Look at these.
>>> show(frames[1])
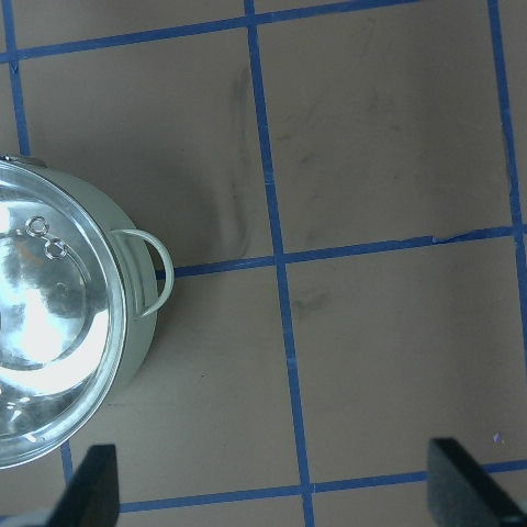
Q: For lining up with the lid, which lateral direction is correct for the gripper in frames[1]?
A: left
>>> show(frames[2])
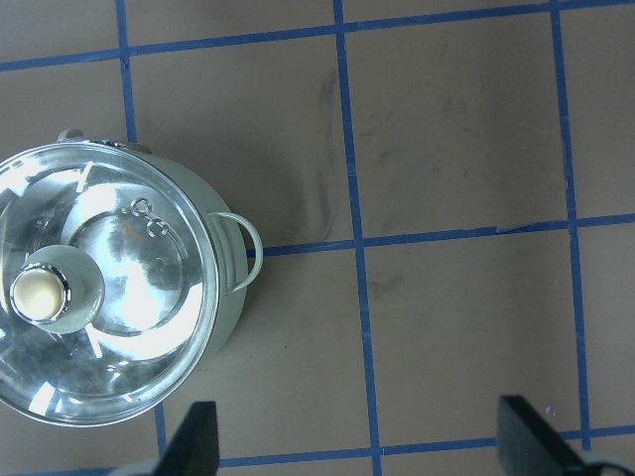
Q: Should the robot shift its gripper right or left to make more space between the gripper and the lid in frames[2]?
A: right
